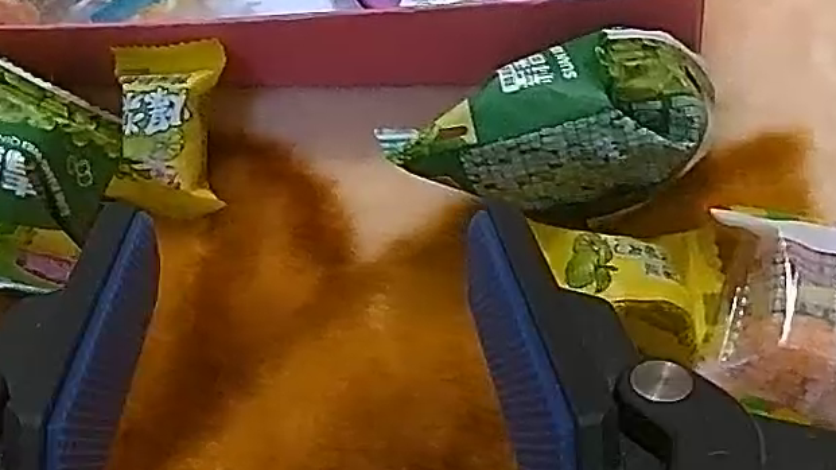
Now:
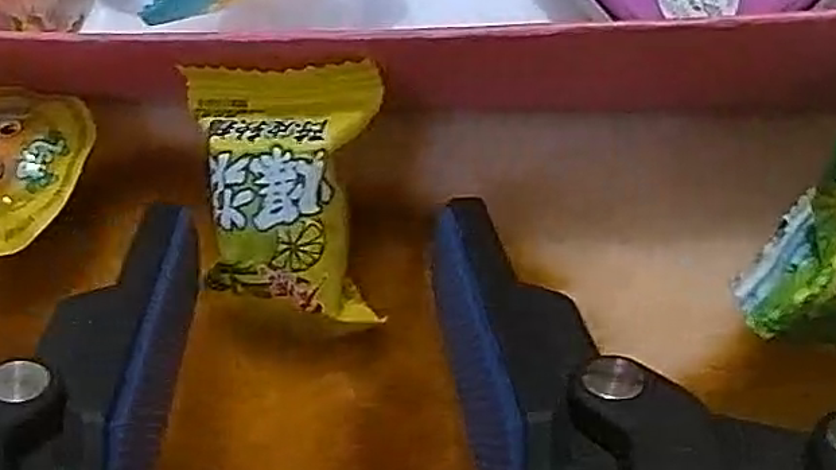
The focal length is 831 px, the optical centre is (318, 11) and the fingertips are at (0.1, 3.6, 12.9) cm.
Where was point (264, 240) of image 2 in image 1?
[149, 141]
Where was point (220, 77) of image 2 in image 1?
[133, 53]
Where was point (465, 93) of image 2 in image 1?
[278, 66]
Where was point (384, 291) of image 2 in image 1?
[227, 189]
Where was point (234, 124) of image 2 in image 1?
[138, 78]
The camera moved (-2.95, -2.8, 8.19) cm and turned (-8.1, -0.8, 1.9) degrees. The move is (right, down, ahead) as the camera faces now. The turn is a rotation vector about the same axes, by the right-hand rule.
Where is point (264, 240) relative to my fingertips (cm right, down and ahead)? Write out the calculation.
In image 1: (149, 141)
Lens distortion: small
With the camera's turn undone = (149, 141) rotated by (8.1, 0.8, -1.9) degrees = (165, 28)
Parallax in y = 28 - 240 = -212 px
Pixels from centre = 28 - 11 = 17 px
Depth = (focal length * move down - pixels from centre * move ahead) / parallax = (831 * (-2.8) - 17 * 8.19) / (-212) = (-2326.8 - 139.23) / (-212) = -2466.03 / (-212) = 11.6 cm
Right of the camera = (x - centre x) * depth / focal length = (264 - 318) * 11.6 / 831 = -0.8 cm
Down from the camera = (y - centre y) * depth / focal length = (240 - 11) * 11.6 / 831 = 3.2 cm
From the fingertips = (right, down, depth) - fingertips = (-0.8, 3.2, 11.6) - (0.1, 3.6, 12.9) = (-0.9, -0.4, -1.3) cm
Would closing now pinch that exact spot? yes
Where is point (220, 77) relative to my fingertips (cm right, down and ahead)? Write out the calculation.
In image 1: (133, 53)
Lens distortion: small
With the camera's turn undone = (133, 53) rotated by (8.1, 0.8, -1.9) degrees = (144, -59)
Parallax in y = -59 - 77 = -136 px
Pixels from centre = -59 - 11 = -70 px
Depth = (focal length * move down - pixels from centre * move ahead) / parallax = (831 * (-2.8) - (-70) * 8.19) / (-136) = (-2326.8 - (-573.3)) / (-136) = -1753.5 / (-136) = 12.9 cm
Right of the camera = (x - centre x) * depth / focal length = (220 - 318) * 12.9 / 831 = -1.5 cm
Down from the camera = (y - centre y) * depth / focal length = (77 - 11) * 12.9 / 831 = 1.0 cm
From the fingertips = (right, down, depth) - fingertips = (-1.5, 1.0, 12.9) - (0.1, 3.6, 12.9) = (-1.6, -2.6, 0.0) cm
Would closing now pinch that exact spot? no
